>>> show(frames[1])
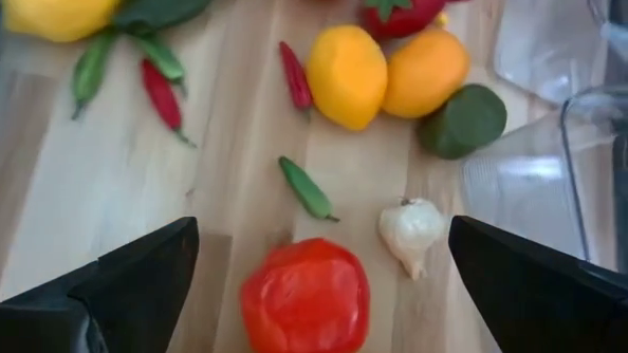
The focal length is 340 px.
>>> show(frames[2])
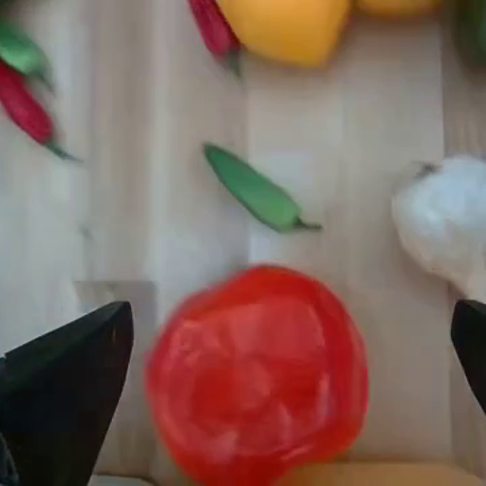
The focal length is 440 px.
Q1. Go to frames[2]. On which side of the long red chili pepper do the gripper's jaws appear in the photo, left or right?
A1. Right

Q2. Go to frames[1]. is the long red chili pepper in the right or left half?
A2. Left

